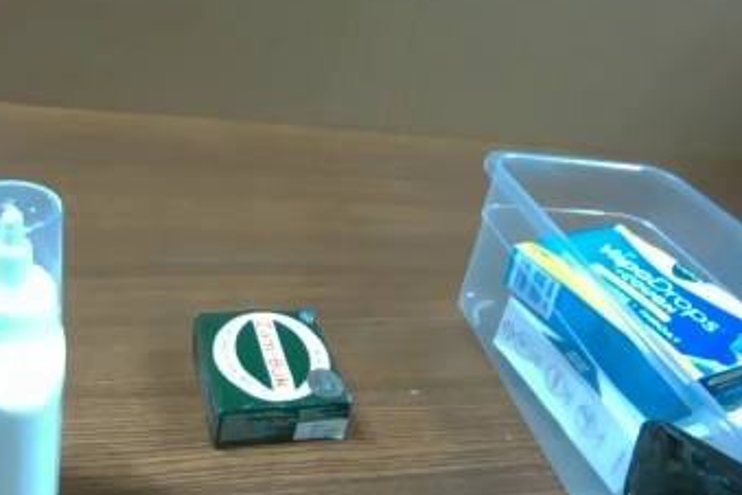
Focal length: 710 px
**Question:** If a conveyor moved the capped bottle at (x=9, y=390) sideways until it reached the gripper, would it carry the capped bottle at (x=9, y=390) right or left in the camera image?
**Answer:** right

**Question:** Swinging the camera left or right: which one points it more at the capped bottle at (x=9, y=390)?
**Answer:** left

